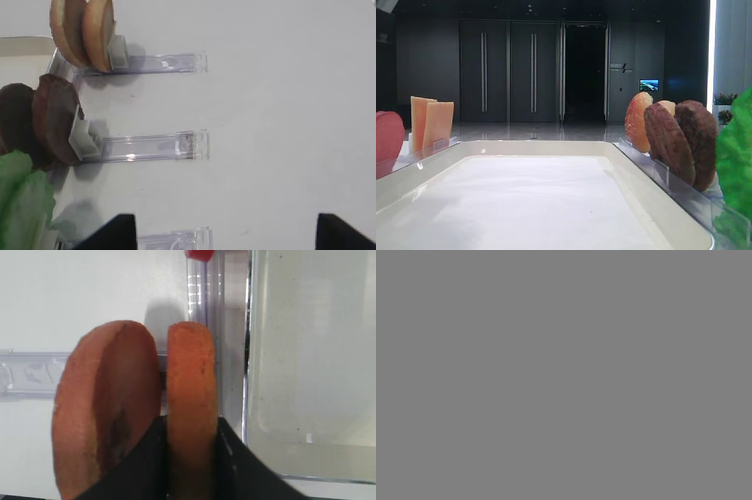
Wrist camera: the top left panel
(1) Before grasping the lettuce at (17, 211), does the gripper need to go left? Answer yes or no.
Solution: Yes
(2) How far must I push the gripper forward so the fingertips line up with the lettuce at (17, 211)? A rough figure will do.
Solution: It's 9cm.
